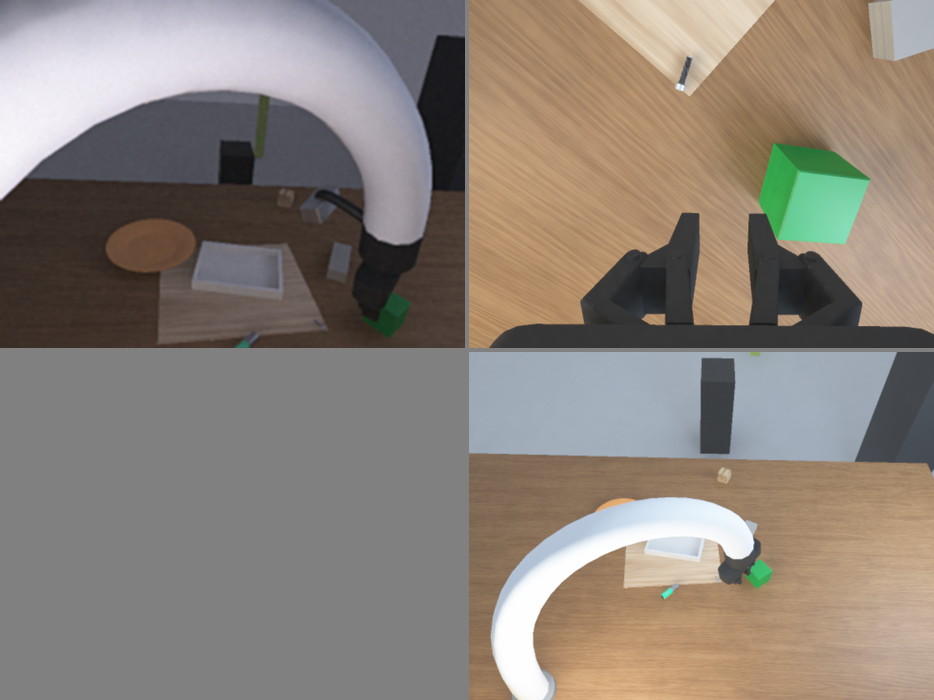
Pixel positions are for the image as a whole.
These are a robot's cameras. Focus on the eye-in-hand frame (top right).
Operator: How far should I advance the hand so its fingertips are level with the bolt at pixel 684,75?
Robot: around 6.0 centimeters
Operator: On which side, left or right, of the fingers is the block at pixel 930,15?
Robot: right
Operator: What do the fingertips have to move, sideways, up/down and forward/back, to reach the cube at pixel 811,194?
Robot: right: 4.9 centimeters, up: 0.3 centimeters, forward: 3.3 centimeters
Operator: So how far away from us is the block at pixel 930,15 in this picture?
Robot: around 17.8 centimeters
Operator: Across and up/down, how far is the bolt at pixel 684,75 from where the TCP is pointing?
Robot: left: 2.3 centimeters, up: 6.5 centimeters
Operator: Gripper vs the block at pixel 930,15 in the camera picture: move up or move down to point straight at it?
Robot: up
